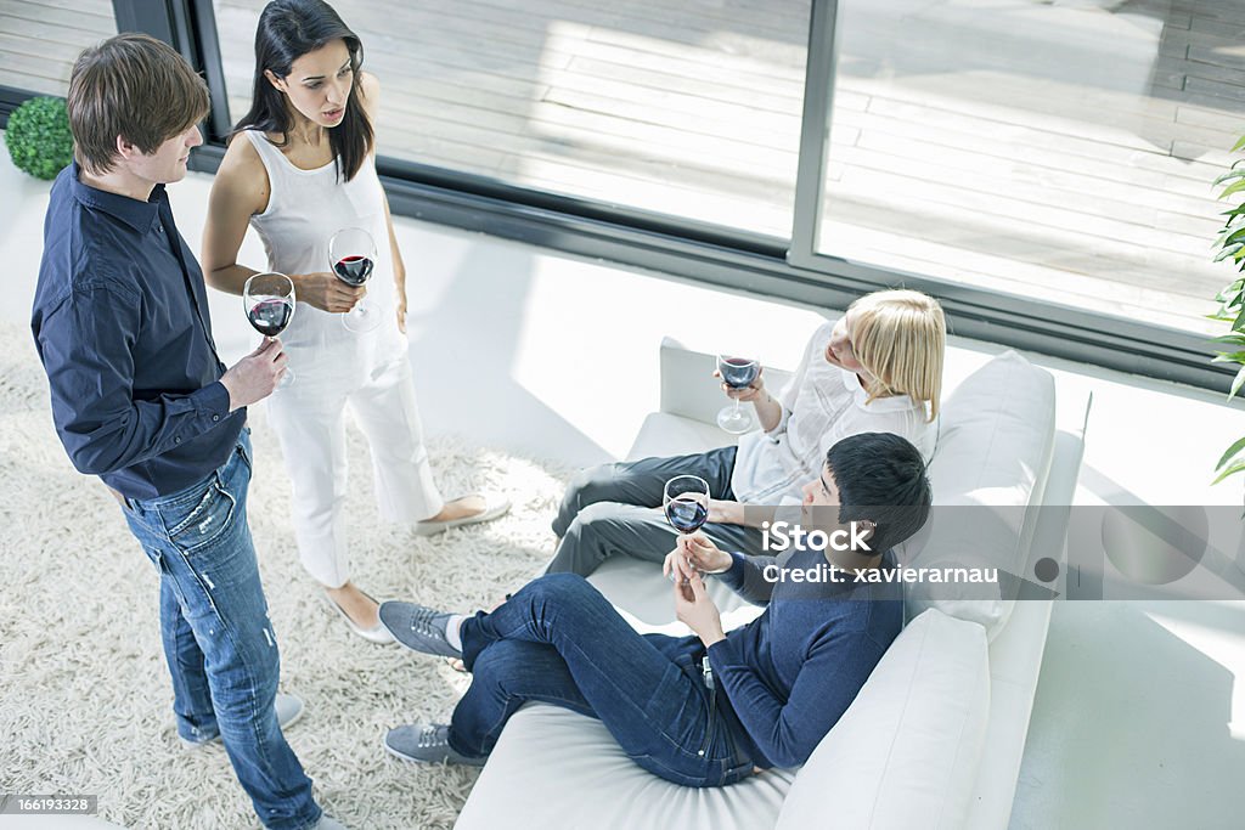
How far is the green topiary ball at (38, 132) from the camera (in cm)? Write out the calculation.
Endpoints: (40, 95), (40, 180)
Actual size ≈ 30.3 cm
Apparent size = 180 - 95 = 85 px
Focal length ≈ 1280 px
Distance from the camera = focal length × actual size / apparent size = 1280 × 30.3 / 85 = 456.3 cm
